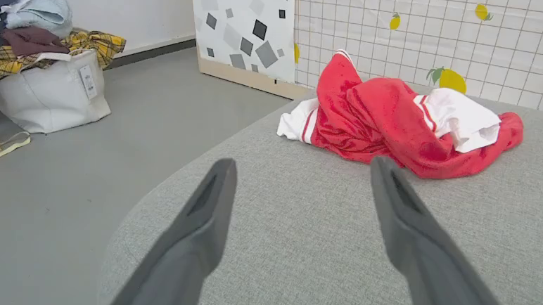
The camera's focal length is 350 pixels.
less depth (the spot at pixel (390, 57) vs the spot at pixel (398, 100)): spot at pixel (398, 100)
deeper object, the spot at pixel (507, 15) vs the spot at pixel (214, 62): spot at pixel (214, 62)
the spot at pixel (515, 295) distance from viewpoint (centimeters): 23
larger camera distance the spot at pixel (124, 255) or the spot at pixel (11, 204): spot at pixel (11, 204)
